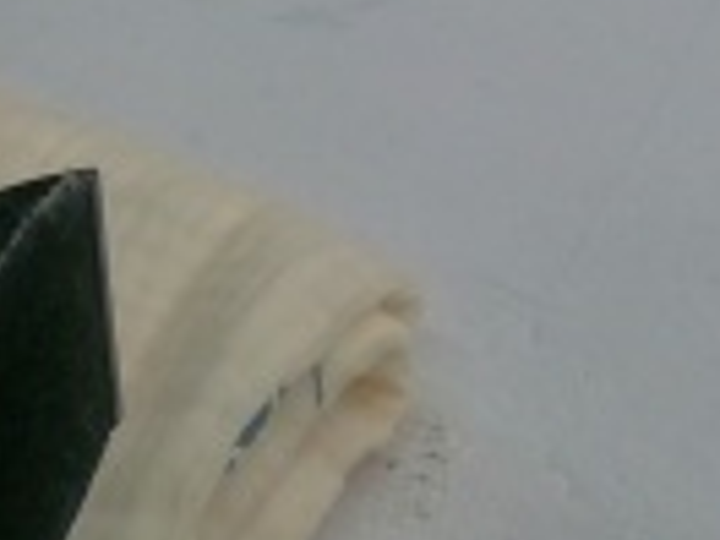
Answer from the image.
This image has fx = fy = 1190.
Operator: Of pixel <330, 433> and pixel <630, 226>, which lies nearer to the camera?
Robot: Pixel <330, 433>.
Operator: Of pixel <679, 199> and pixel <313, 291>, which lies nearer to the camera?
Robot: Pixel <313, 291>.
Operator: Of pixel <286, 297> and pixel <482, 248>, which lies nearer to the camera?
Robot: Pixel <286, 297>.
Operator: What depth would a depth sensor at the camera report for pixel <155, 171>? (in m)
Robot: 0.217 metres.
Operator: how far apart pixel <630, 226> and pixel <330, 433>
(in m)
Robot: 0.083 metres.
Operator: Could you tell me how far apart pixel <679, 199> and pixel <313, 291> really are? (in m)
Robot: 0.099 metres.
